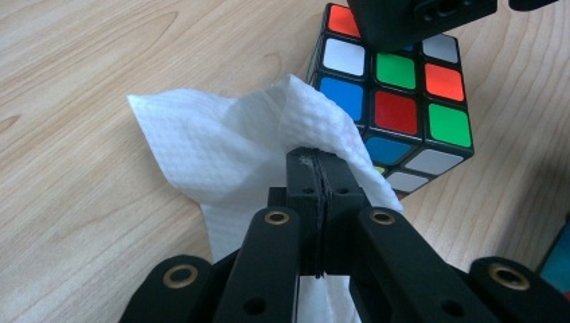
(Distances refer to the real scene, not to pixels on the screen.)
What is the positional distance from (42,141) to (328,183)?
133 mm

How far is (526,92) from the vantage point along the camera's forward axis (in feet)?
0.64

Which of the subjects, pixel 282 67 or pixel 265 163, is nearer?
pixel 265 163

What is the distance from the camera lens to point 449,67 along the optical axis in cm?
9.9

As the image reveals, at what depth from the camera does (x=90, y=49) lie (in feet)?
0.50

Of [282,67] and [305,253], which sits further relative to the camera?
[282,67]

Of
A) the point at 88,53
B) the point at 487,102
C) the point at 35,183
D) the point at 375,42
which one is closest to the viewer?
the point at 375,42

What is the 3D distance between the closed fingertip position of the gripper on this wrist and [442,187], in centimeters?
8.3

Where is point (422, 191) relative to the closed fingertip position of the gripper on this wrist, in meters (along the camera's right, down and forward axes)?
(0.061, 0.008, 0.036)

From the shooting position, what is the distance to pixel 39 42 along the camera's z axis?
0.491 ft

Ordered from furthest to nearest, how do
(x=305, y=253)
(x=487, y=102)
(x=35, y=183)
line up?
(x=487, y=102) > (x=35, y=183) > (x=305, y=253)

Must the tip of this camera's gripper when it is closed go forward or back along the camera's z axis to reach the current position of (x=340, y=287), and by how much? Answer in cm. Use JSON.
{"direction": "back", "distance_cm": 1.7}

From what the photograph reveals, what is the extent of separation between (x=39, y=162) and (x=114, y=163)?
3.0 centimetres

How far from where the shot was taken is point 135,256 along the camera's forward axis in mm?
116

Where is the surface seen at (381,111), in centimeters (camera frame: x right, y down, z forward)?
(2.9, -1.5, 8.7)

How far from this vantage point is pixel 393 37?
8.9 cm

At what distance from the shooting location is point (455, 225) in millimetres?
145

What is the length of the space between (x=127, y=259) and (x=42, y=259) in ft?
0.10

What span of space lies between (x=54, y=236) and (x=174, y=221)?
0.04 metres

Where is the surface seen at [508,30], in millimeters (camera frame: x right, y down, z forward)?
(172, -101, 222)

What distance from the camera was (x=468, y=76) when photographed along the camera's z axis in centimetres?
19.3

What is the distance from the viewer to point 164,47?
0.529 feet

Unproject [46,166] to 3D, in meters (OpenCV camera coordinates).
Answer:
(-0.103, 0.002, 0.125)

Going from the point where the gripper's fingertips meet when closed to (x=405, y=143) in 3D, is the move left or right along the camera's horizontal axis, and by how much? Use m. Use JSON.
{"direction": "right", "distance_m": 0.026}

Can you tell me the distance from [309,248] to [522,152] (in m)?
0.17
